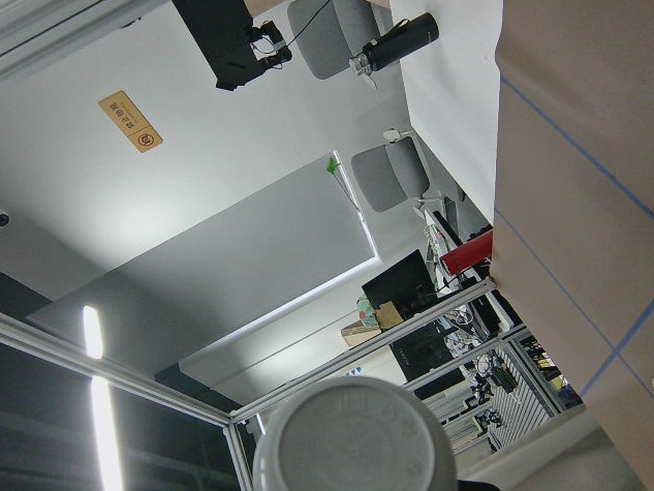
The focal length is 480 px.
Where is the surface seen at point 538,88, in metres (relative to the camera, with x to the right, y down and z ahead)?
(0.316, -0.235, 0.713)

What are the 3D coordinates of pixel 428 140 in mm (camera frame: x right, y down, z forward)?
(365, -380, 1723)

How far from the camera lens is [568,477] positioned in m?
1.599

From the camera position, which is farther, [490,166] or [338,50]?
[338,50]

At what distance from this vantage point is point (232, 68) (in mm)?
1276

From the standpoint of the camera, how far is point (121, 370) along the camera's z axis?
1017 mm

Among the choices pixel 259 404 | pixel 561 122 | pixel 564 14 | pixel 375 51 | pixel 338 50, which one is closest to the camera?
pixel 564 14

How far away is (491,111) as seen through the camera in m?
1.142

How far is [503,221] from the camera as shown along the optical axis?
112.6 cm

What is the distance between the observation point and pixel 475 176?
57.11 inches

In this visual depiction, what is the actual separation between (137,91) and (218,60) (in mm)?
1649

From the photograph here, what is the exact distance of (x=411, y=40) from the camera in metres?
1.185

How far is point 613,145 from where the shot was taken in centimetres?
61.9

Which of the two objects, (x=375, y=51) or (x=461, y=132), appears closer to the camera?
(x=375, y=51)

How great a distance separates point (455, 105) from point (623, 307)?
73.4 centimetres

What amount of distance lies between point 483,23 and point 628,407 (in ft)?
2.789

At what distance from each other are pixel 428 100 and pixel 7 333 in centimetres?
127.1

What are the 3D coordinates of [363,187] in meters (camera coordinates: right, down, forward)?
(0.240, -0.383, 3.163)

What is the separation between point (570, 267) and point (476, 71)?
1.641 feet

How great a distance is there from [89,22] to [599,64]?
1.845 feet

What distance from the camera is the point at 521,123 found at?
816mm

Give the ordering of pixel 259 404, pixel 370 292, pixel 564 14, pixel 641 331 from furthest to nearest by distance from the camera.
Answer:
1. pixel 370 292
2. pixel 259 404
3. pixel 641 331
4. pixel 564 14

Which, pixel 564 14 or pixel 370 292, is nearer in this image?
pixel 564 14
